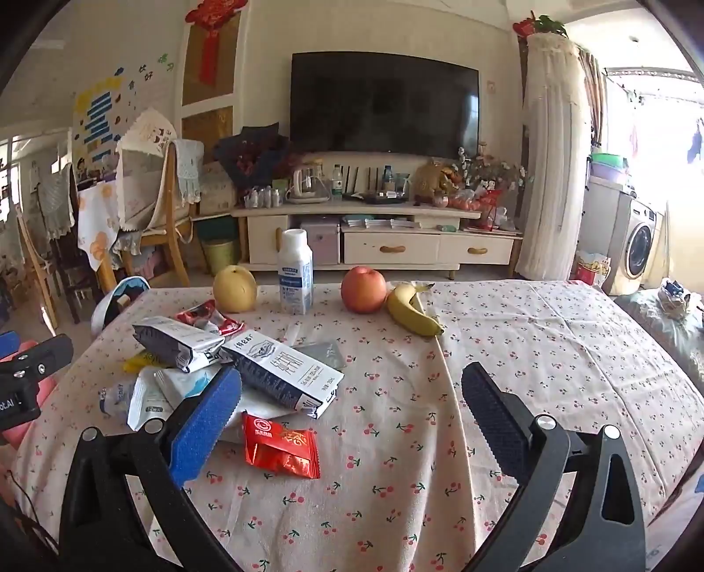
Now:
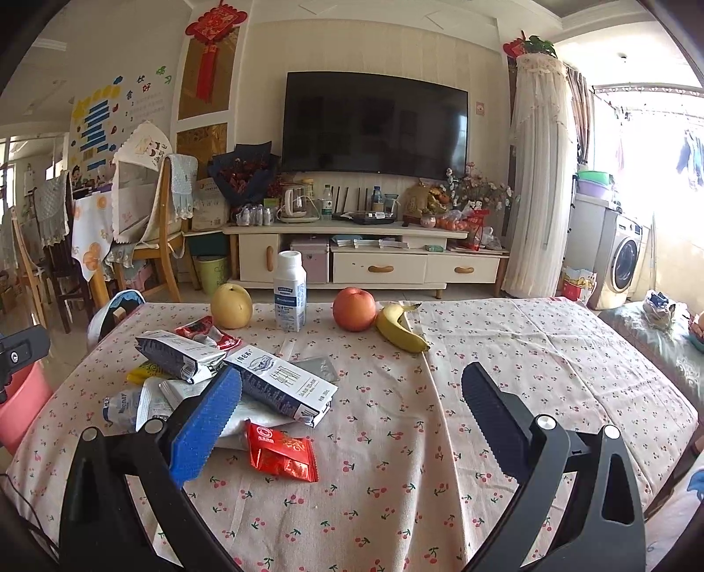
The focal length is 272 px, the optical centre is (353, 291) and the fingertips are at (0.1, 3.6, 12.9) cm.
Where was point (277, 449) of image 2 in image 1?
[276, 443]
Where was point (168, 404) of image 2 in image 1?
[162, 394]
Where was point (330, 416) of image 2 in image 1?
[335, 406]
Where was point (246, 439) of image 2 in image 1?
[243, 433]
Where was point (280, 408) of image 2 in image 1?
[280, 398]
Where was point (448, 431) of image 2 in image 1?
[462, 424]
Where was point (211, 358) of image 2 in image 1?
[209, 345]
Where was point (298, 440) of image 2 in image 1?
[299, 433]
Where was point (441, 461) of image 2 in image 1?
[454, 457]
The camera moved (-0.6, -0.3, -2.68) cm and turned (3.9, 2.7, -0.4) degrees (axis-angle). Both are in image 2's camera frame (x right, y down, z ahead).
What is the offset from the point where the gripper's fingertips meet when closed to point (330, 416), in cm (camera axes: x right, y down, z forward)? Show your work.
In image 1: (335, 406)
Lens distortion: too large to triangulate
Depth by eye ≈ 29.5 cm
Right of the camera ≈ -2.7 cm
Down from the camera ≈ 14.7 cm
Offset = (right, down, depth) − fingertips = (-2.7, 14.7, 29.5) − (0.1, 3.6, 12.9) = (-2.8, 11.1, 16.6) cm
Would the fingertips close on that exact spot? no
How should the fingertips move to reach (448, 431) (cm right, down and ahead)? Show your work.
In image 1: (462, 424)
Lens distortion: too large to triangulate
Depth by eye ≈ 25.6 cm
Right of the camera ≈ 10.3 cm
Down from the camera ≈ 15.3 cm
Offset = (right, down, depth) − fingertips = (10.3, 15.3, 25.6) − (0.1, 3.6, 12.9) = (10.2, 11.7, 12.7) cm
Would the fingertips close on that exact spot? no
